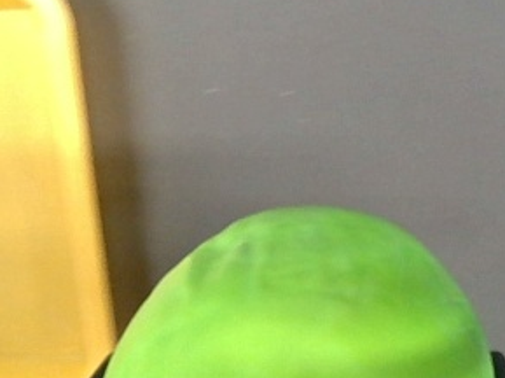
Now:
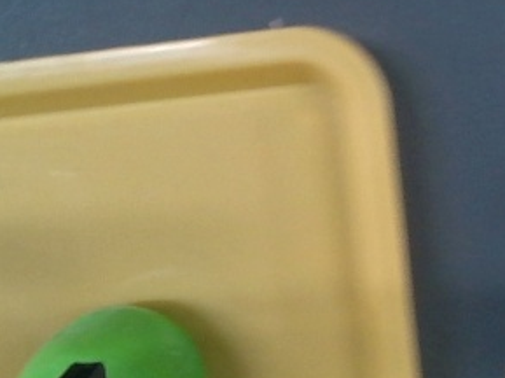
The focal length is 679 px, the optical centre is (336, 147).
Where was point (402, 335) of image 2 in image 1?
[86, 211]
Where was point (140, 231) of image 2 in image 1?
out of view
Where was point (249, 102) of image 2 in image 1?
out of view
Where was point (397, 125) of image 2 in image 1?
[104, 46]
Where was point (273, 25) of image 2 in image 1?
out of view
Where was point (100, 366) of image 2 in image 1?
on the gripper
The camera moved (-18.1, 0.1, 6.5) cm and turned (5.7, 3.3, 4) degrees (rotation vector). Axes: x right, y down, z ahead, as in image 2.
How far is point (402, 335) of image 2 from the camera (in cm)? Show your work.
In image 1: (86, 211)
Lens distortion: small
Corrected for the turn = (86, 211) rotated by (-5.7, -3.3, -4) degrees = (44, 302)
Disparity in x = 44 - 402 = -358 px
Pixels from centre = 44 - 336 = -292 px
Depth = (focal length · move right - pixels from centre · move ahead) / disparity = (679 · (-18.1) - (-292) · 6.5) / (-358) = (-12289.9 - (-1898)) / (-358) = -10391.9 / (-358) = 29.0 cm
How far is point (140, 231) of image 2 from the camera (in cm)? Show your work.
In image 1: out of view, so can't triangulate
Depth ≈ 32.1 cm
